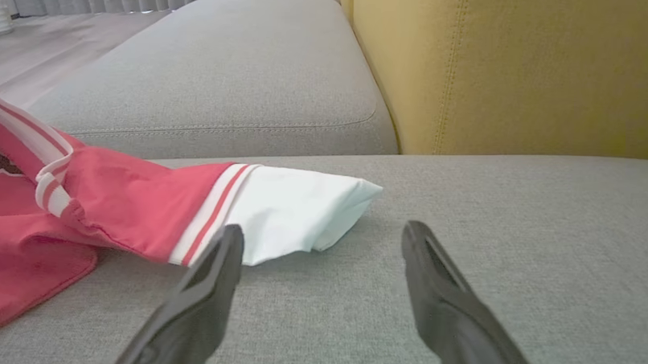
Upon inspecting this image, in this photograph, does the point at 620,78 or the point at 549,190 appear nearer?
the point at 549,190

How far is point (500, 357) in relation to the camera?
65mm

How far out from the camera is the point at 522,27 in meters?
0.406

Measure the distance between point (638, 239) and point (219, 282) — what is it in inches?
10.98

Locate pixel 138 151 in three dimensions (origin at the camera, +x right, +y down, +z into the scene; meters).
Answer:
(-0.245, -0.040, 0.521)

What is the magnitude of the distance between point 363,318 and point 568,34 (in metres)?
0.380

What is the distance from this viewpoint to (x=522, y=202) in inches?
11.29

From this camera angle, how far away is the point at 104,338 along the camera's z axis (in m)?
0.181

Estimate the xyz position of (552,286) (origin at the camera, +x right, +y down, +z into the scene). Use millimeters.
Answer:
(124, 57, 213)

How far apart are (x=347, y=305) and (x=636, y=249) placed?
7.40 inches

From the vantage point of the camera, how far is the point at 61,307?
0.649 ft

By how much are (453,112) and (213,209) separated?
33.8cm

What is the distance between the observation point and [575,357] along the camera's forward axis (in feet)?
0.576

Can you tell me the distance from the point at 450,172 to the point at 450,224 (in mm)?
81

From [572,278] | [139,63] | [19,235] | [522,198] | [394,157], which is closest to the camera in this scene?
[19,235]

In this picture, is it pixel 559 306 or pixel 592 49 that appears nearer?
pixel 559 306

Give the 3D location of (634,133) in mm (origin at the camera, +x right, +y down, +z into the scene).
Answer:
(369, -57, 471)

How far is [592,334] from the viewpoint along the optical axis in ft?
0.611

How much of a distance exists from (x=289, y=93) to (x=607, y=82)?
0.380 m

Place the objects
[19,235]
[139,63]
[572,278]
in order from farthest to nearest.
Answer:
[139,63]
[572,278]
[19,235]

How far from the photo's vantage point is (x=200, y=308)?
0.259 feet

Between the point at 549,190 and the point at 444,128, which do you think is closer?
the point at 549,190

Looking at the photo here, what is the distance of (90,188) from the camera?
22.9cm
